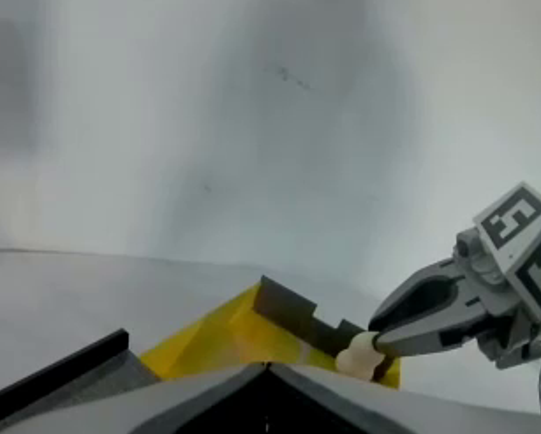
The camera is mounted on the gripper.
- Between the point at [96, 147] and the point at [134, 124], what's the distance? (Unit: centimetres)
- Estimated: 5.8cm.
- i need the depth for the point at [94, 23]
(Unit: centimetres)
- Somewhere near 24.4cm.
- What's the range from the camera to the point at [328, 265]? (Unit: centimetres)
- I'd say 55.9cm.
- Which is further off, the point at [127, 376] or the point at [155, 117]?
- Farther: the point at [155, 117]
- What distance is the point at [134, 124] from the camera at? (Unit: centimetres)
- I'd say 31.0cm.
- Tell me if the point at [168, 29] is nearer to the camera than 17cm.
- No.
- Check: the point at [96, 147] nearer than 15cm to camera?
- No.
